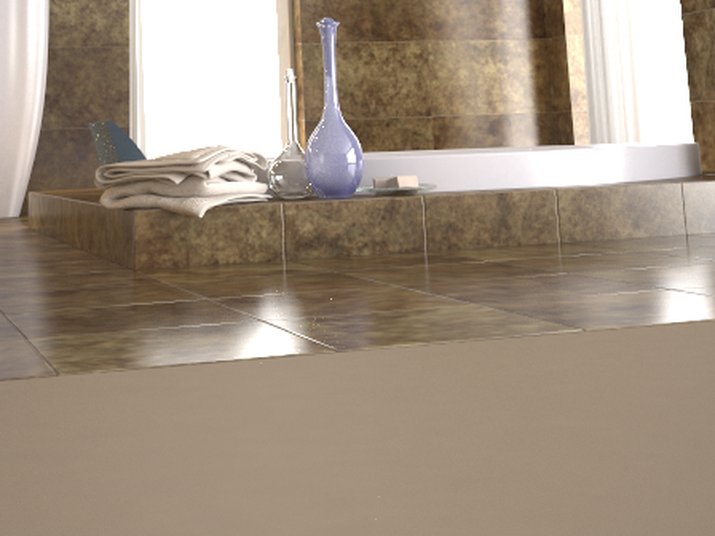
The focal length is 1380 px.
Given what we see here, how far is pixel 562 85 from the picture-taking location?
6.76 meters

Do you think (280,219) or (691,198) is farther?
(691,198)

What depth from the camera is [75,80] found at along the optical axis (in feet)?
20.0

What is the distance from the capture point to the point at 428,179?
11.2ft

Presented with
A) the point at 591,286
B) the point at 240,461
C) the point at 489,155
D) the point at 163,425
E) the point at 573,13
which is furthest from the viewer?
the point at 573,13

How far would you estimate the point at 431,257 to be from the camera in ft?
10.1

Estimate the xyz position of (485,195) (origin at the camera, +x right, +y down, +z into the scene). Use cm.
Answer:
(30, -17, 329)

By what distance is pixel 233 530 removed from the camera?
0.99 metres

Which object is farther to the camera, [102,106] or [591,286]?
[102,106]

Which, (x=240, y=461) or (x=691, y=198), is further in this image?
(x=691, y=198)

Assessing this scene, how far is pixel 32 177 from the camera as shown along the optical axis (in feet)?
19.9

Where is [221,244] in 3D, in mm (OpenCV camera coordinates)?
(-295, -49, 3088)

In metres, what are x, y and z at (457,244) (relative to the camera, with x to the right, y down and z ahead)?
(0.23, -0.06, 3.27)

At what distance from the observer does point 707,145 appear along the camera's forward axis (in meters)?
5.68

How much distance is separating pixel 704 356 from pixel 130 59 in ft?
15.8

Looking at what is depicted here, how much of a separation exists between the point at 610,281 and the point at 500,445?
128 cm

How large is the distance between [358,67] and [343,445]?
5404mm

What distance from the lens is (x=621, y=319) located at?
1962 mm

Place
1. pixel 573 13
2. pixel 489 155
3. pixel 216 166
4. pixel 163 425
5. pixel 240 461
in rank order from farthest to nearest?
pixel 573 13
pixel 489 155
pixel 216 166
pixel 163 425
pixel 240 461

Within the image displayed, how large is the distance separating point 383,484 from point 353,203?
6.88ft

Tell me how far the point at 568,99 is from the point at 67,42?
2392 mm

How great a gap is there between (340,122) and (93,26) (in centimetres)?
319

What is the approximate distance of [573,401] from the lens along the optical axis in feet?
4.62
